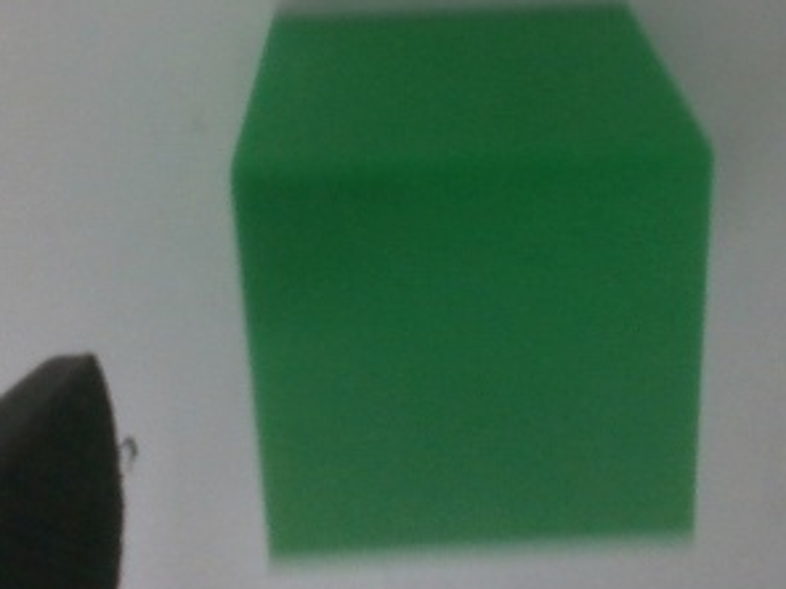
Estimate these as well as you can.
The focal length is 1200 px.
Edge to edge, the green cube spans 2 inches.
